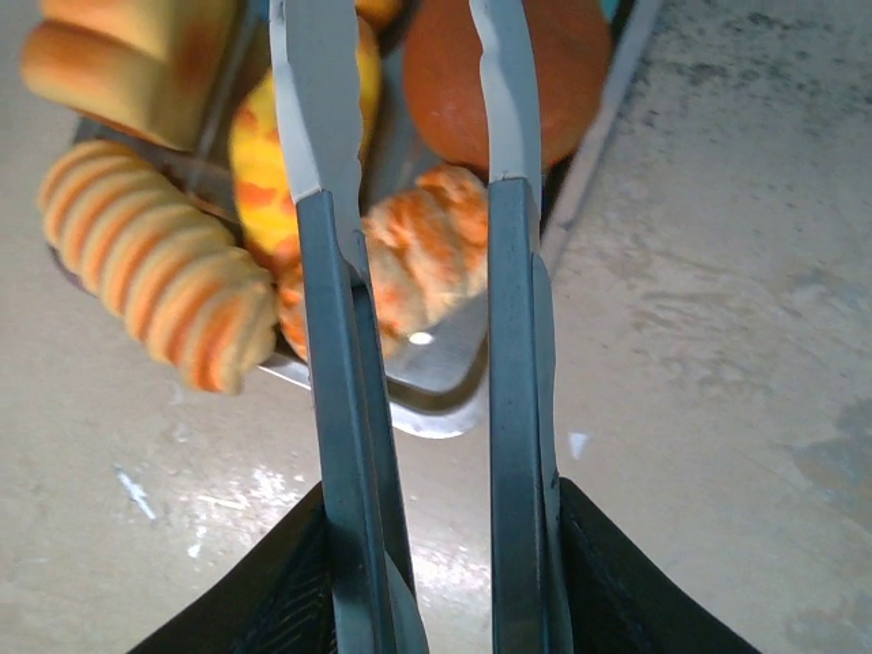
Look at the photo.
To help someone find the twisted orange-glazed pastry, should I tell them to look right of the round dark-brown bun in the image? no
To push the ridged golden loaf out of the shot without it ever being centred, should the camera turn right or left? right
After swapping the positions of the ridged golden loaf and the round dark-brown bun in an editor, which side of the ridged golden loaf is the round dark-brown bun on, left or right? left
